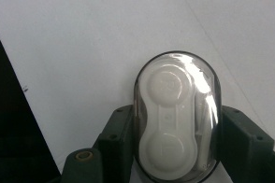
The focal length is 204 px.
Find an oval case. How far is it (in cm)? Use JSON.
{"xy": [177, 120], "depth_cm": 8.2}
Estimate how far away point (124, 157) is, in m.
0.07
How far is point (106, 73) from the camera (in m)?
0.12
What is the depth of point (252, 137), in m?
0.07
